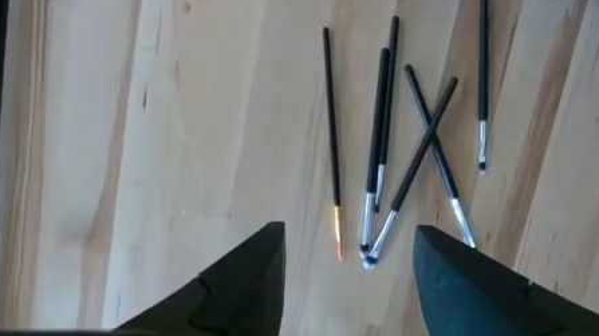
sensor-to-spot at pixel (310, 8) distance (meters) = 0.31
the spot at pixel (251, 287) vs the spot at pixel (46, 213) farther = spot at pixel (46, 213)
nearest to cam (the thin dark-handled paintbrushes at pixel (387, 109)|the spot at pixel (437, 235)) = spot at pixel (437, 235)
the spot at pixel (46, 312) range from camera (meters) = 0.35
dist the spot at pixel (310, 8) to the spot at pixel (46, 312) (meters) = 0.32
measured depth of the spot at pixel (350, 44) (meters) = 0.31
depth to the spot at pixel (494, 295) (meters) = 0.07
